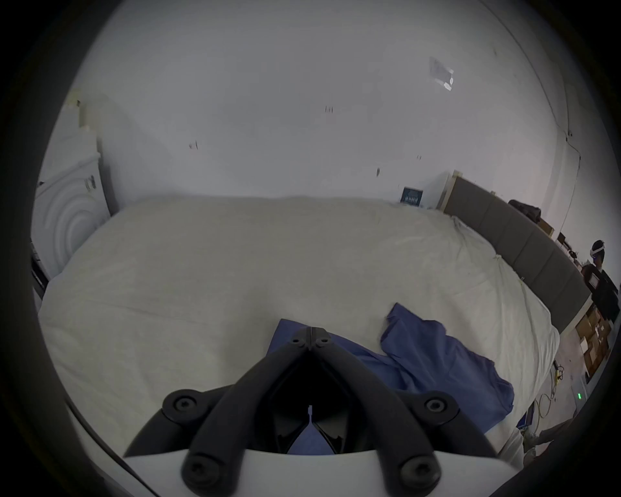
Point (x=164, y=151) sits 64.5 cm from the camera.
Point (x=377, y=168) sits 92.3 cm from the camera.
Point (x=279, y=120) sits 70.5 cm from the camera.
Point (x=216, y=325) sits 29.5 cm from the camera.
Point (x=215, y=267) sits 41.5 cm from the camera.
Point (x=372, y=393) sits 5.0 cm from the camera.
